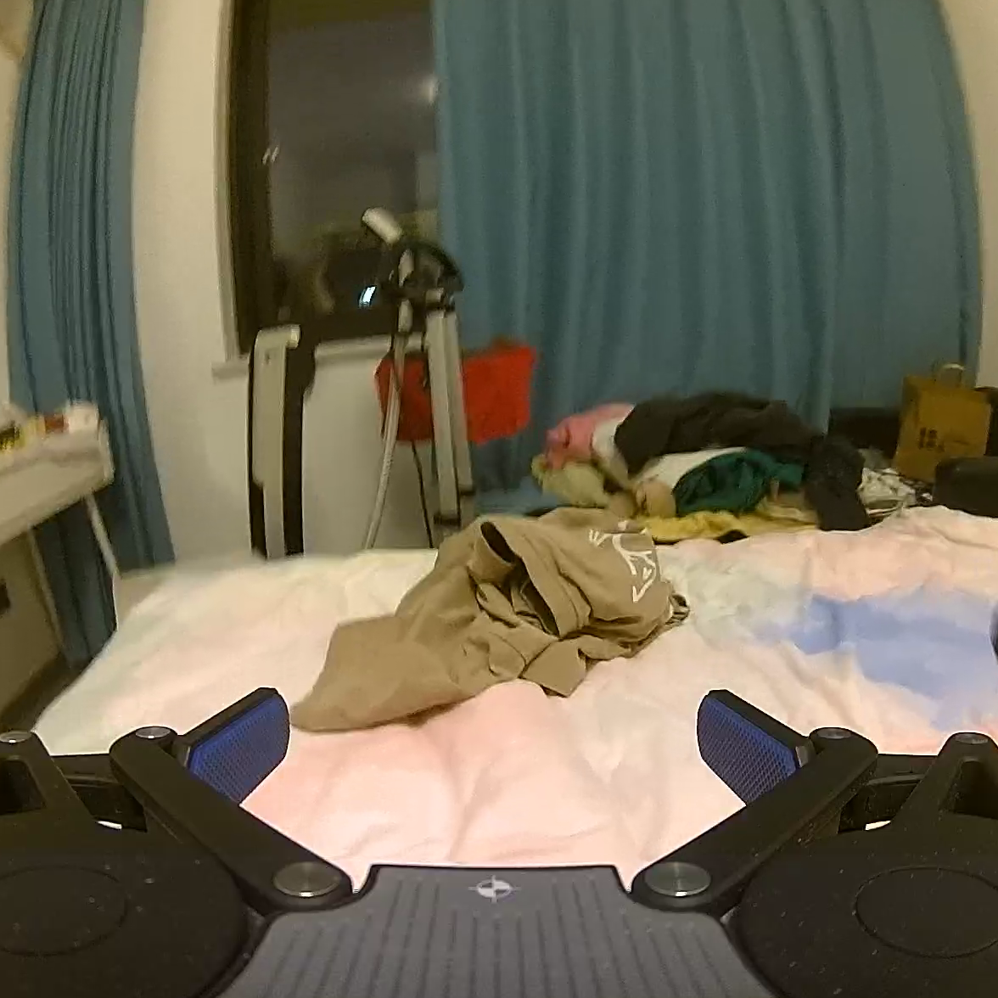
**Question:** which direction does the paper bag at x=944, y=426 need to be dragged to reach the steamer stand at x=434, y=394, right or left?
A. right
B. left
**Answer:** B

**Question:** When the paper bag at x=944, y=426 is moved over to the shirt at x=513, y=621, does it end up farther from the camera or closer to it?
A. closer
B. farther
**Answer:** A

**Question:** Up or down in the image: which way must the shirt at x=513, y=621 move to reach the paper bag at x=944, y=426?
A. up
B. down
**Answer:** A

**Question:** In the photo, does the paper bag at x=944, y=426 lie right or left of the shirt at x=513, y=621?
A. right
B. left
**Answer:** A

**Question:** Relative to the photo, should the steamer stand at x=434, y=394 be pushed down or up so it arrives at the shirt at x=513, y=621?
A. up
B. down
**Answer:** B

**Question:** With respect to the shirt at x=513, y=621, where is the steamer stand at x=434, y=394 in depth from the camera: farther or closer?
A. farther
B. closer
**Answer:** A

